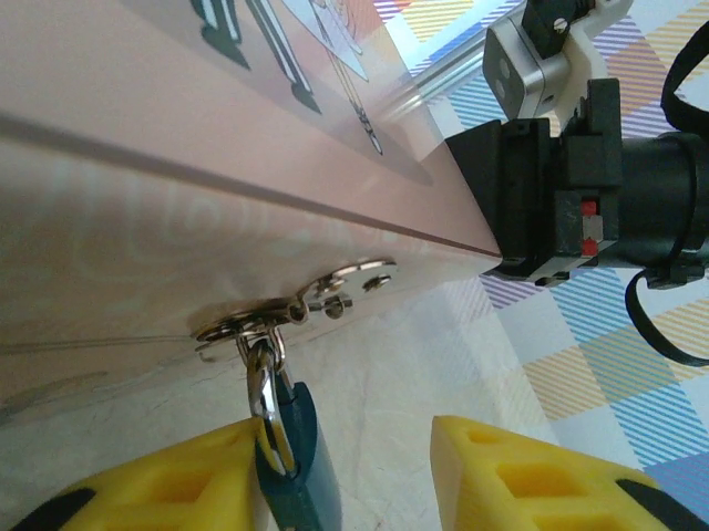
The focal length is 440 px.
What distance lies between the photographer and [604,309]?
605 millimetres

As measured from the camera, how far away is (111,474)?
6.4cm

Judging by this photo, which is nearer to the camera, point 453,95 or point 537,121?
point 537,121

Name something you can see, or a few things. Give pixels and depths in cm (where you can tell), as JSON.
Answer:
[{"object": "metal hasp", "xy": [294, 312]}, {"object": "padlock", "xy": [310, 478], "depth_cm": 7.4}]

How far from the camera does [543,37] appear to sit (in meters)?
0.20

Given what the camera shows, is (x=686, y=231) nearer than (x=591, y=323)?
Yes

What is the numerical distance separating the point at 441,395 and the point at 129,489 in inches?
8.72

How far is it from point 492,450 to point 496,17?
28.88 inches

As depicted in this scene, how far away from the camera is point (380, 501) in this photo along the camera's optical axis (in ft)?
0.53

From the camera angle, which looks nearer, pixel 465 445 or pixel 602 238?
pixel 465 445

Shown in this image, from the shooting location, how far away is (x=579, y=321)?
0.62 meters

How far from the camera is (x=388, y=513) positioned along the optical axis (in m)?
0.16

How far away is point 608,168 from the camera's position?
0.487 feet

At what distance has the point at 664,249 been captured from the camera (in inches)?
6.72

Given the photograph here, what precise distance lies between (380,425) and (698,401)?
0.58 metres

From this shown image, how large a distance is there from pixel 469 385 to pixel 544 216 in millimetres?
179

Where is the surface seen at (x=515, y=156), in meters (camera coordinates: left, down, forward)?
(-0.069, -0.046, 0.178)

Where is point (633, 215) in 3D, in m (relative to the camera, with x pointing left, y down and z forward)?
(-0.107, -0.019, 0.162)
